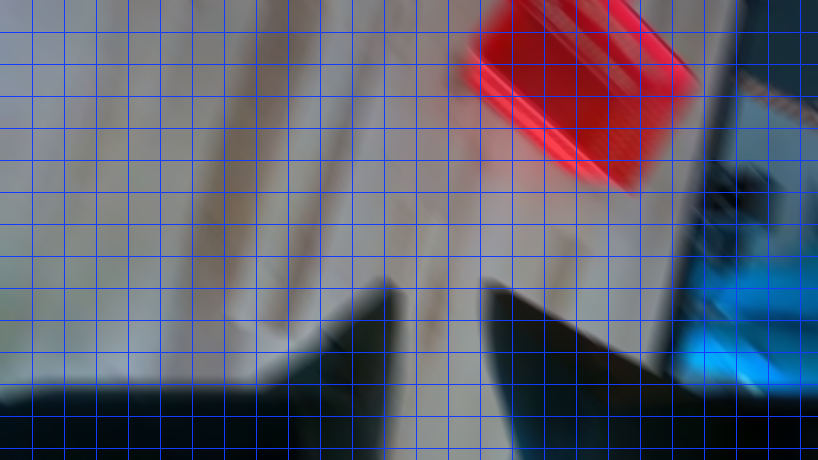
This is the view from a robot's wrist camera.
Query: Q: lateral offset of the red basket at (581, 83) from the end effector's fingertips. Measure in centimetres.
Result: Best guess: 13.5 centimeters right.
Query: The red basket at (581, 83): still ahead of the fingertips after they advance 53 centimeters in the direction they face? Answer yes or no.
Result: No.
